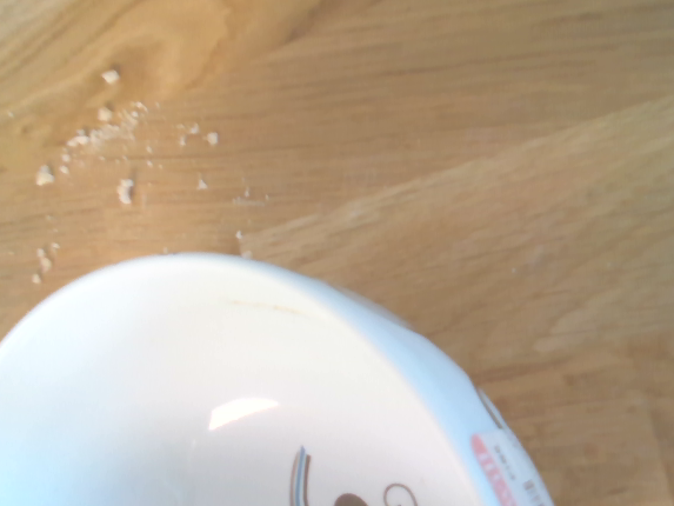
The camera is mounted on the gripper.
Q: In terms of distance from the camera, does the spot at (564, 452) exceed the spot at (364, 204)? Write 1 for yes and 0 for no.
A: 0
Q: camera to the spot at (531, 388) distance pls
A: 0.17 metres
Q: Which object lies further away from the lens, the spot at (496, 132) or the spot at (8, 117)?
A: the spot at (8, 117)
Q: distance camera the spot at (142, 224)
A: 0.23 metres
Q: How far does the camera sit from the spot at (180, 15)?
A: 0.22 metres
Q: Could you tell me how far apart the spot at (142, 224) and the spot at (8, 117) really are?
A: 0.07 metres
